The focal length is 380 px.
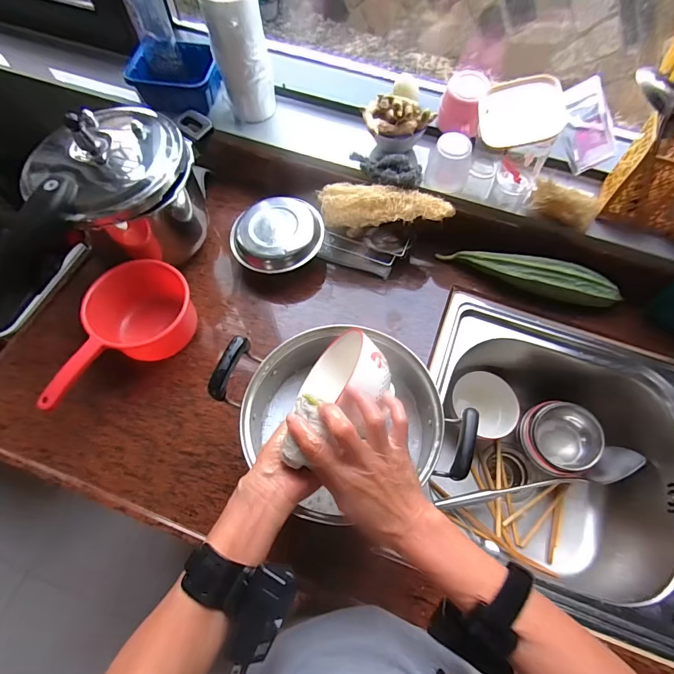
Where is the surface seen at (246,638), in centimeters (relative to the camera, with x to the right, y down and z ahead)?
(-6.9, 23.3, 28.6)

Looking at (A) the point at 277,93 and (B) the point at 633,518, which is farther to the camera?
(A) the point at 277,93

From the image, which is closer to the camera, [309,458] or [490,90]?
[309,458]

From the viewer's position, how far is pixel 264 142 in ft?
2.375

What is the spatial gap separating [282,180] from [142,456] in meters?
0.617

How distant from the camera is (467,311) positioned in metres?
0.650

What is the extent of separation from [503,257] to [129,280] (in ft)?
1.902

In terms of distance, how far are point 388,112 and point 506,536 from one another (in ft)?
2.419

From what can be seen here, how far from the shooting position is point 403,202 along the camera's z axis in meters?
0.595

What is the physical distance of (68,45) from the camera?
124.7 centimetres

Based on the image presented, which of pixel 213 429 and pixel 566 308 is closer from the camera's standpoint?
pixel 213 429

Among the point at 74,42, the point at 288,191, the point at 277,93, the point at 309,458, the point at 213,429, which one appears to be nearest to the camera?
the point at 309,458

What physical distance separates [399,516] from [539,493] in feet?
1.671

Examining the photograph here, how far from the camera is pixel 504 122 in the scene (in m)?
0.569

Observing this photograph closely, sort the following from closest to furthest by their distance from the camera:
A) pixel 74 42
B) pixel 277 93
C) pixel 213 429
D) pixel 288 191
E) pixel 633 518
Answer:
pixel 213 429
pixel 633 518
pixel 277 93
pixel 288 191
pixel 74 42

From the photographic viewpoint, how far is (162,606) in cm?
30.2

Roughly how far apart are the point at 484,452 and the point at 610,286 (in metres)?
0.365

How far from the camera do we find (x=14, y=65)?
121.6 cm

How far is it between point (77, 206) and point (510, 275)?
2.079 ft

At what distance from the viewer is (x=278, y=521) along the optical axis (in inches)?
13.13

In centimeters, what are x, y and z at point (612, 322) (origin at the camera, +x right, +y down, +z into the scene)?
(45.8, -2.3, 61.7)

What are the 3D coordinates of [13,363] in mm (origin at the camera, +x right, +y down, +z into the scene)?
(-489, 42, 602)

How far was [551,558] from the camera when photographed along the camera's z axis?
643 mm
